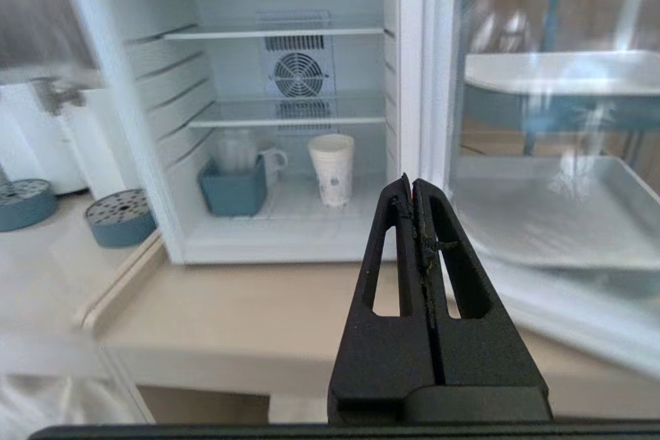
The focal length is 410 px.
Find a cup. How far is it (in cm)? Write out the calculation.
Pixel: (330, 146)
Opposite edges: (330, 134), (330, 206)
Apparent size = 206 - 134 = 72 px
True size ≈ 11.7 cm
Distance = focal length × true size / apparent size = 410 × 11.7 / 72 = 66.6 cm
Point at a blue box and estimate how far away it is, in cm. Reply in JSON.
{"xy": [235, 193], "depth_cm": 63.3}
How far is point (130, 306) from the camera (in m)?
0.574
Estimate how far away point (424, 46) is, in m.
0.404
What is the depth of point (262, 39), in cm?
66.5
